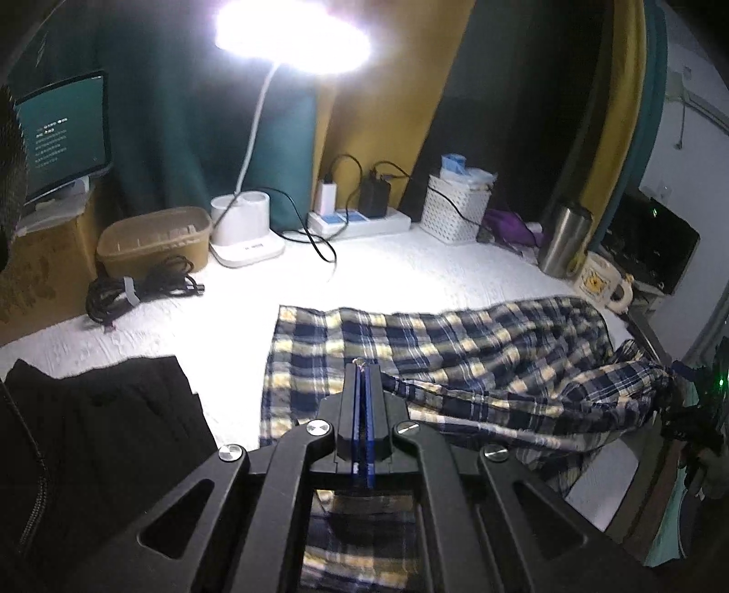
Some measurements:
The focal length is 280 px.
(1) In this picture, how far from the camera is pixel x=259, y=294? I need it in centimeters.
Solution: 31.4 cm.
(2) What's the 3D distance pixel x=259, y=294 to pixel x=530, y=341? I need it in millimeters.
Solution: 328 mm.
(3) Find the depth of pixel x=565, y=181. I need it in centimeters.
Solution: 66.9 cm.
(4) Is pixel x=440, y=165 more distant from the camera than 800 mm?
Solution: Nope.
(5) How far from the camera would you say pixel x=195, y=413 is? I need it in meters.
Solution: 0.177 m.
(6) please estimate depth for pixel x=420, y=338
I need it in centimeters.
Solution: 29.5 cm.
